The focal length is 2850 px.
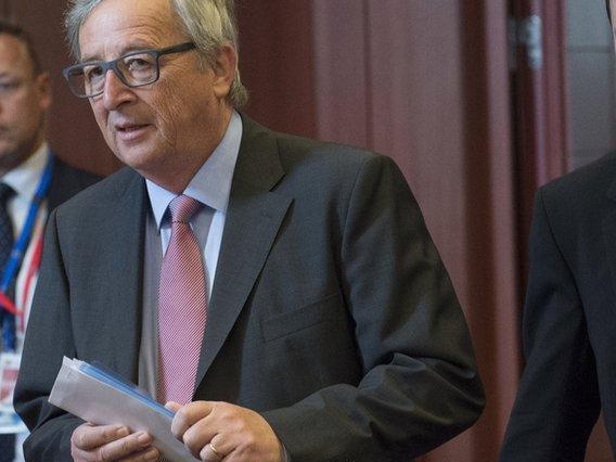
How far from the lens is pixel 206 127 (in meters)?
4.82

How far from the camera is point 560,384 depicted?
5.05 meters

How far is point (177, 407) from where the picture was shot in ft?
13.8

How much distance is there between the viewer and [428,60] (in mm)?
8494

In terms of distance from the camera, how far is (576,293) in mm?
5033

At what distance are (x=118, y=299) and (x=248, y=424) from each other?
66cm

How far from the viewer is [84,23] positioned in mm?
4880

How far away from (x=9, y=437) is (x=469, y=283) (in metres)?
1.75

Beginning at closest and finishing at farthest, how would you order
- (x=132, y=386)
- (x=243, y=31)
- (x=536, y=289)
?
(x=132, y=386), (x=536, y=289), (x=243, y=31)

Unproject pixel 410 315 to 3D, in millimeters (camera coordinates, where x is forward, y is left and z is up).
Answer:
(4523, -162, -133)

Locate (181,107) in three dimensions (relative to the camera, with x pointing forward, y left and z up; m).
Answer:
(4.74, 0.21, 0.20)

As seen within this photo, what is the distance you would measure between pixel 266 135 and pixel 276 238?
0.39 meters

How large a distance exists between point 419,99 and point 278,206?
12.7 feet

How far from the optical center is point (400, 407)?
433 centimetres

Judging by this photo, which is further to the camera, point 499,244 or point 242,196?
point 499,244

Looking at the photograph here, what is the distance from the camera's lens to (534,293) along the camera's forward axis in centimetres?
512

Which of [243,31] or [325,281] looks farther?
[243,31]

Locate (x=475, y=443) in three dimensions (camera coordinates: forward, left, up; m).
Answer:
(8.45, -0.50, -0.63)

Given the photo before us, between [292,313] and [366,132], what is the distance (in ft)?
14.3

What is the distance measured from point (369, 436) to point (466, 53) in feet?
13.8

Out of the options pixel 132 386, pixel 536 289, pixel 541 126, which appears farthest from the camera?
pixel 541 126

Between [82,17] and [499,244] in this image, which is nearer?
[82,17]

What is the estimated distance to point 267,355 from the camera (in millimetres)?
4514
